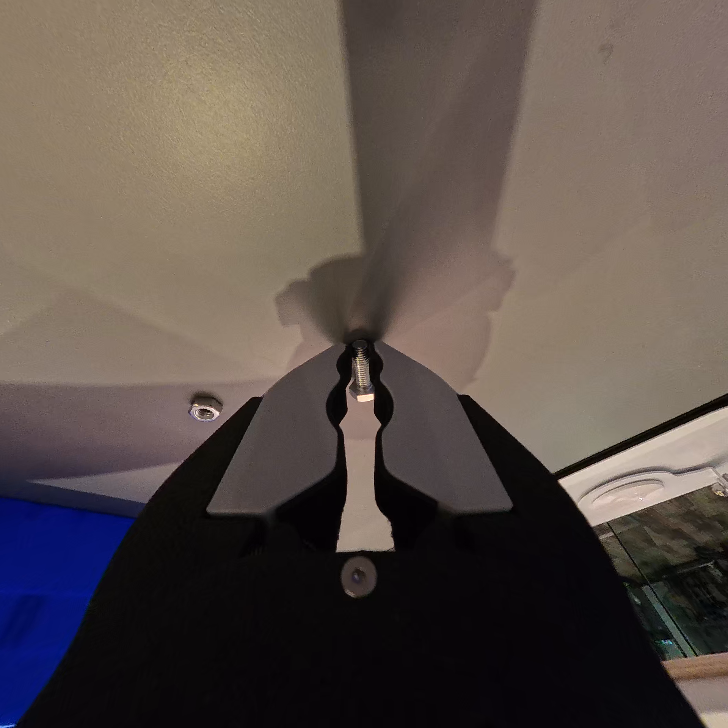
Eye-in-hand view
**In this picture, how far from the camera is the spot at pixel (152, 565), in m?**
0.055 m

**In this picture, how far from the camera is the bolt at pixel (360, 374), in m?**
0.148 m

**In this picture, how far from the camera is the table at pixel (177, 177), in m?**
0.095 m

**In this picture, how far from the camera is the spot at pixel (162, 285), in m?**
0.117 m

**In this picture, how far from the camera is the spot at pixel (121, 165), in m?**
0.091 m

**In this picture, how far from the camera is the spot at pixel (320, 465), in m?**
0.074 m

